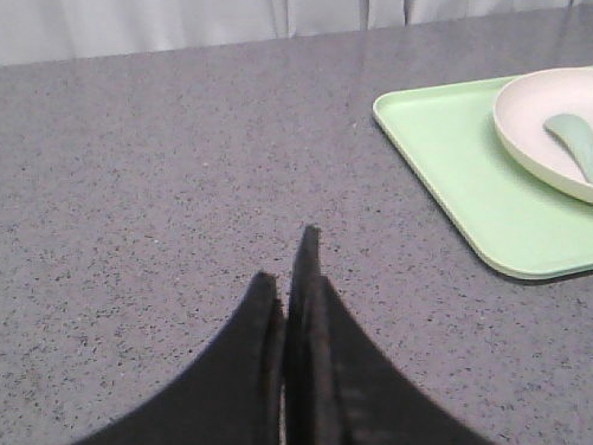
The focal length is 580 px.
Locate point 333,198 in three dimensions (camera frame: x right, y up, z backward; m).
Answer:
(0.030, 0.020, -0.474)

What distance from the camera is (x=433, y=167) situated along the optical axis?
500mm

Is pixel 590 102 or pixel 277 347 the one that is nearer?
pixel 277 347

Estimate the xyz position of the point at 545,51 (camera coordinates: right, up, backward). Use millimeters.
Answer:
(300, 206, -692)

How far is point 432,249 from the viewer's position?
0.425 meters

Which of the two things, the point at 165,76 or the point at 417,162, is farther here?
the point at 165,76

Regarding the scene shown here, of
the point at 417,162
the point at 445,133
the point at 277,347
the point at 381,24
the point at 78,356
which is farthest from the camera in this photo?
the point at 381,24

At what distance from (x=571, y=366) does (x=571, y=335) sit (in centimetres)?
2.5

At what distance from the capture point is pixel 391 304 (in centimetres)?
38.5

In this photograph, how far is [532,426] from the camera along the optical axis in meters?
0.320

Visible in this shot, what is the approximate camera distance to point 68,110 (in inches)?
23.39

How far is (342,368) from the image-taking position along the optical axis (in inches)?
3.25

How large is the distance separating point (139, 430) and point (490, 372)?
1.033ft

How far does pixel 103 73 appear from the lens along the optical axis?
2.161 feet

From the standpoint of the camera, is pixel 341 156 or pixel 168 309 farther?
pixel 341 156

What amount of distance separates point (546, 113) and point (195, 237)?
1.167ft

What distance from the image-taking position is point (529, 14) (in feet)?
2.581

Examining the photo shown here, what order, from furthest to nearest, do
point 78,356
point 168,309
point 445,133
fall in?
point 445,133
point 168,309
point 78,356

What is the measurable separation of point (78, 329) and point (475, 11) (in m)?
0.671

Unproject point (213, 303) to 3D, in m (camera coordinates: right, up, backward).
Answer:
(-0.055, -0.053, -0.389)

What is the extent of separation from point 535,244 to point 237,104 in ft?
1.067

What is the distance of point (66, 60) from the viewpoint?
688mm

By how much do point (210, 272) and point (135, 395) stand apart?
0.102 metres
